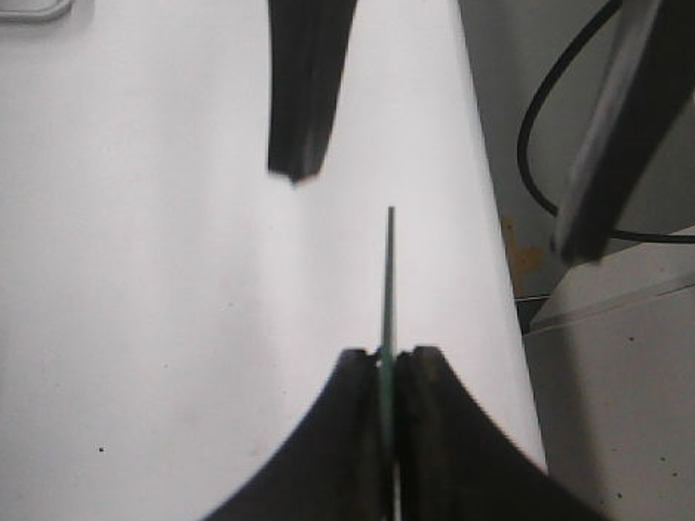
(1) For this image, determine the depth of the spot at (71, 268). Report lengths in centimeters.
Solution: 29.8 cm.
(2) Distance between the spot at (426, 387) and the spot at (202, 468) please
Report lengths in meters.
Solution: 0.188 m.
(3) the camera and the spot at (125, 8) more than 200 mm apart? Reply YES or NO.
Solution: YES.
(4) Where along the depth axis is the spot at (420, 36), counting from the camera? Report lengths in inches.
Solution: 13.9 in.
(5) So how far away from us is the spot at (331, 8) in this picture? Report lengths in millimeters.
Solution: 118 mm.
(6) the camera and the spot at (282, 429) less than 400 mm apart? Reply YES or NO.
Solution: YES.
